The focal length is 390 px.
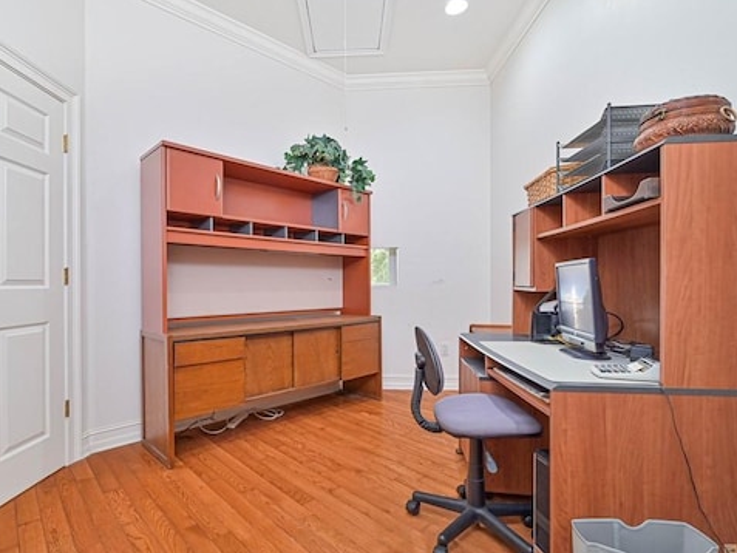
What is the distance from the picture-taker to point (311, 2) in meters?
2.99

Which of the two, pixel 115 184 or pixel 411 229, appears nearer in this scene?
pixel 115 184

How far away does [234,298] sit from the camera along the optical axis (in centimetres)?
306

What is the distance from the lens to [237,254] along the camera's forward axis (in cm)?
307

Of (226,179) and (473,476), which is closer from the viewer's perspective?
(473,476)

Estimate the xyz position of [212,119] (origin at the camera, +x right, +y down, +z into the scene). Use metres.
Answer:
(-1.27, -1.25, 3.03)

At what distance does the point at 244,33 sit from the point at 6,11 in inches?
68.7

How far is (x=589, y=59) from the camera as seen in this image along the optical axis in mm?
2566

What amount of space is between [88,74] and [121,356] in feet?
6.03

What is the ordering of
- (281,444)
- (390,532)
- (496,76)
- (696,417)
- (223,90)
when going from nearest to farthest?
(696,417)
(390,532)
(281,444)
(223,90)
(496,76)

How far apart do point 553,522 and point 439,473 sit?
3.47 feet

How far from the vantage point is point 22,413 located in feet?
5.99

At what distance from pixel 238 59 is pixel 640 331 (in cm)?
337

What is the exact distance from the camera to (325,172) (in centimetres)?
338

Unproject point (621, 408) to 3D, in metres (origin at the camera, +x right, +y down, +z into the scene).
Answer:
(0.76, 0.41, 1.30)

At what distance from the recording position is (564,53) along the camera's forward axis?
2.83 m

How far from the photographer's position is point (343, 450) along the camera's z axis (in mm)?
2531

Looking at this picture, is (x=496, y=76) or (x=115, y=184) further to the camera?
(x=496, y=76)

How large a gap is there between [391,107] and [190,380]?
325 cm

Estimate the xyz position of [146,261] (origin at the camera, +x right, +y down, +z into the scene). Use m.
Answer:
(-1.50, -0.10, 2.45)

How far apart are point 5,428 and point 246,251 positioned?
74.1 inches

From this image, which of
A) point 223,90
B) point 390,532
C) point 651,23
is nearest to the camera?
point 390,532

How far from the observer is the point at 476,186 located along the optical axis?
4113 mm
